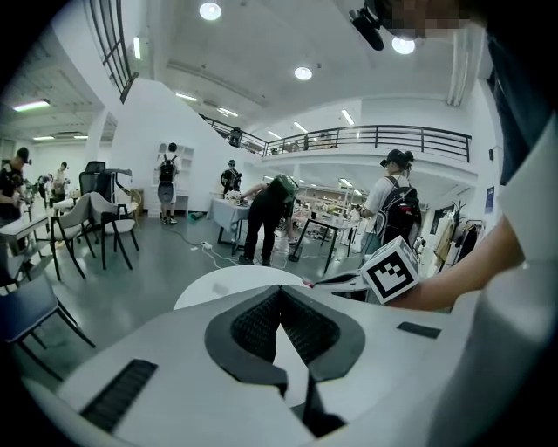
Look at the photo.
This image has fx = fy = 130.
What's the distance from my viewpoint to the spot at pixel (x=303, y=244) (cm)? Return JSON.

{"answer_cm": 322.7}

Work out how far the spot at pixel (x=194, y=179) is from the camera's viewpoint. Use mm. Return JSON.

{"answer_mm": 3498}

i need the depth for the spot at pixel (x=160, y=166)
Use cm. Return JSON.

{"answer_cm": 220.0}

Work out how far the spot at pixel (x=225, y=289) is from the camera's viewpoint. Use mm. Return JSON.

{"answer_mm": 406}

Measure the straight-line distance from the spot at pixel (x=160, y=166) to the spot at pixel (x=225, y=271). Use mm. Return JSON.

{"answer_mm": 3214}

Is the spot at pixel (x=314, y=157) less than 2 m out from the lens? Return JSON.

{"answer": false}

